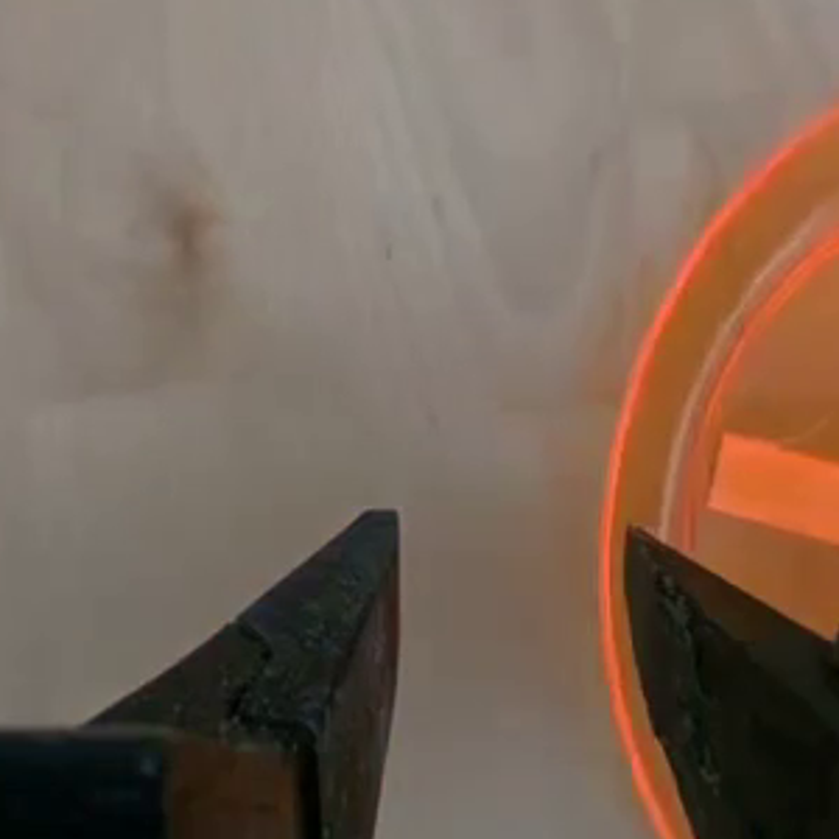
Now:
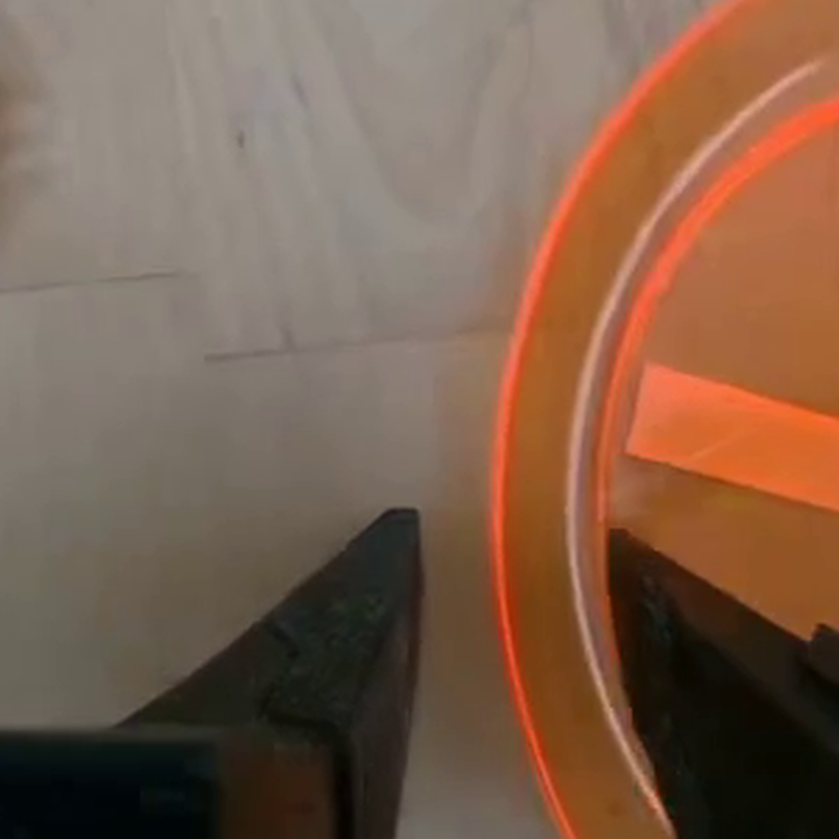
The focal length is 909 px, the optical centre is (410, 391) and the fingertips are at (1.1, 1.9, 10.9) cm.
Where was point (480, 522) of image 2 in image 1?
[590, 570]
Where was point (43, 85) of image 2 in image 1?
[231, 211]
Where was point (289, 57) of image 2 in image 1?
[426, 182]
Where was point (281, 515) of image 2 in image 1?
[424, 560]
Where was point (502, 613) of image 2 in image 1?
[608, 648]
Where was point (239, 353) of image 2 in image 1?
[389, 428]
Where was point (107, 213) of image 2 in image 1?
[284, 317]
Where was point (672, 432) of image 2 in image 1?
[746, 489]
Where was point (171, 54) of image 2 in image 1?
[332, 183]
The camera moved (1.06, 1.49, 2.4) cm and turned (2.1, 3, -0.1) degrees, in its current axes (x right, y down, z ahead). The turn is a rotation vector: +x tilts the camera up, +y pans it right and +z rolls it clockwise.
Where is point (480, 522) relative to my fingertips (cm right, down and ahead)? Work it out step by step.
Same point in image 1: (590, 570)
Lens distortion: small
Without the rotation = (590, 570) rotated by (-2.1, -3, 0.1) degrees = (542, 603)
Shift in y = 603 - 522 = 81 px
Pixels from centre = 603 - 391 = 212 px
Depth = (focal length × move down - pixels from centre × move ahead) / shift = (909 × 1.49 - 212 × 2.4) / 81 = (1354.41 - 508.8) / 81 = 845.61 / 81 = 10.4 cm
Right of the camera = (x - centre x) × depth / focal length = (480 - 410) × 10.4 / 909 = 0.8 cm
Down from the camera = (y - centre y) × depth / focal length = (522 - 391) × 10.4 / 909 = 1.5 cm
From the fingertips = (right, down, depth) - fingertips = (0.8, 1.5, 10.4) - (1.1, 1.9, 10.9) = (-0.3, -0.4, -0.5) cm
Between the fingers? yes
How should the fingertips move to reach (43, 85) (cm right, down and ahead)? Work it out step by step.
Same point in image 1: (231, 211)
Lens distortion: small
Without the rotation = (231, 211) rotated by (-2.1, -3, 0.1) degrees = (183, 243)
Shift in y = 243 - 85 = 158 px
Pixels from centre = 243 - 391 = -148 px
Depth = (focal length × move down - pixels from centre × move ahead) / shift = (909 × 1.49 - (-148) × 2.4) / 158 = (1354.41 - (-355.2)) / 158 = 1709.61 / 158 = 10.8 cm
Right of the camera = (x - centre x) × depth / focal length = (43 - 410) × 10.8 / 909 = -4.4 cm
Down from the camera = (y - centre y) × depth / focal length = (85 - 391) × 10.8 / 909 = -3.6 cm
From the fingertips = (right, down, depth) - fingertips = (-4.4, -3.6, 10.8) - (1.1, 1.9, 10.9) = (-5.5, -5.5, -0.1) cm
Between the fingers? no
